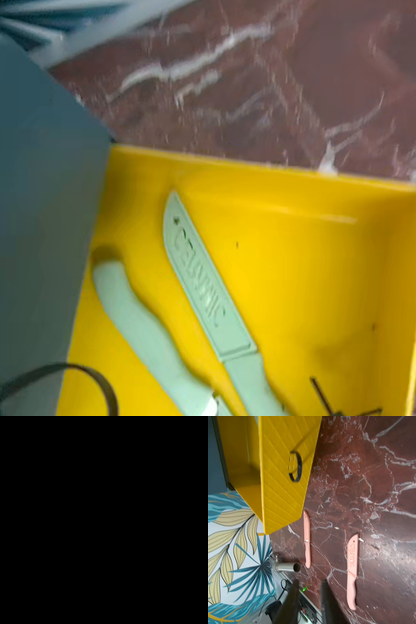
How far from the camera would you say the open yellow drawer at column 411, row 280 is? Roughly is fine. Roughly 171 millimetres from the viewpoint.
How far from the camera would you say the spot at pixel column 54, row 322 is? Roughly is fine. Roughly 150 millimetres from the viewpoint.
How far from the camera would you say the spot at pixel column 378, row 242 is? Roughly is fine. Roughly 224 millimetres from the viewpoint.
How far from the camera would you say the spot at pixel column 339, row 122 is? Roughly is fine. Roughly 312 millimetres from the viewpoint.
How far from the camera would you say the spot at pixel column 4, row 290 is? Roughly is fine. Roughly 124 millimetres from the viewpoint.
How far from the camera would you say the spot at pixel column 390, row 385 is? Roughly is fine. Roughly 177 millimetres from the viewpoint.
